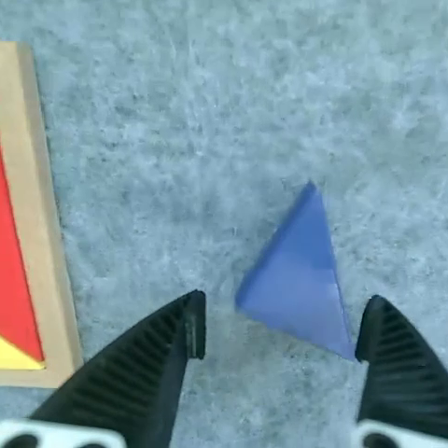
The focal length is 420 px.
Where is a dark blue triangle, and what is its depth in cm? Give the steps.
Position in the image: (297, 274)
Edges: (237, 291), (336, 270)
Apparent size = sqrt((336 - 237)**2 + (291 - 270)**2) = 101 px
True size ~ 3.3 cm
Depth = focal length * true size / apparent size = 420 * 3.3 / 101 = 13.7 cm
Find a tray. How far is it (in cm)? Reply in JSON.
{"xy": [38, 215], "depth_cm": 12.8}
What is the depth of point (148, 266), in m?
0.144
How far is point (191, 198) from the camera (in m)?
0.133
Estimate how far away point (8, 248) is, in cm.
13.2
